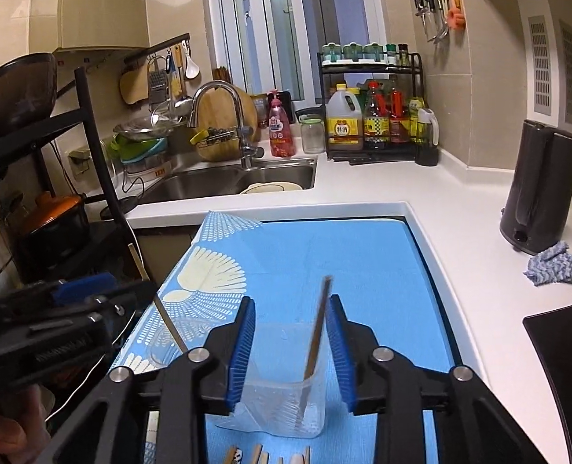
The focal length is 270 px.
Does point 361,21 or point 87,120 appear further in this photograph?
point 361,21

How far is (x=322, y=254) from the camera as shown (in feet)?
1.766

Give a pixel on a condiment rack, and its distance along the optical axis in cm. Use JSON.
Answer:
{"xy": [373, 105], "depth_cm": 86.9}

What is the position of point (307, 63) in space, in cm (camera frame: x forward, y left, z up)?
(103.6, -9.3, 75.1)

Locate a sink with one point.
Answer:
(228, 180)

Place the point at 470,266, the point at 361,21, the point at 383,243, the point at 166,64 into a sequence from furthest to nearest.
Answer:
the point at 166,64, the point at 361,21, the point at 383,243, the point at 470,266

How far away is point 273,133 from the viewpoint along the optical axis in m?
1.055

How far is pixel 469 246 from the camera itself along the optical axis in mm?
421

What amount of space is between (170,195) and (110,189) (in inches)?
16.09

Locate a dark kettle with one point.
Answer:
(540, 189)

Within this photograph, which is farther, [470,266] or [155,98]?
[155,98]

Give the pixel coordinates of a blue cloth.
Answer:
[554,266]

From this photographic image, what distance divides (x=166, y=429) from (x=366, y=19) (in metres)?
1.355

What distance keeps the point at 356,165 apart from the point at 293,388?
2.684ft

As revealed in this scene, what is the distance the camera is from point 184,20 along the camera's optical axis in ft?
2.929

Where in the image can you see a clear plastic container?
[285, 395]

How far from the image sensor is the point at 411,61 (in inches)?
31.97

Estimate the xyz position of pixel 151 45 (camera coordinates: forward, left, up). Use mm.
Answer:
(953, 649, 906)

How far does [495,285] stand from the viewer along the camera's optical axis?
32.4 centimetres

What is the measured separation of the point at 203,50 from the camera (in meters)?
0.975

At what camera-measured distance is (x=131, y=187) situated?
996mm

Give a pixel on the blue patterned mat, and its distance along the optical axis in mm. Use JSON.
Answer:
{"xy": [360, 255], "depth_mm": 520}

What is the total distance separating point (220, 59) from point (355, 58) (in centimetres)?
63.5
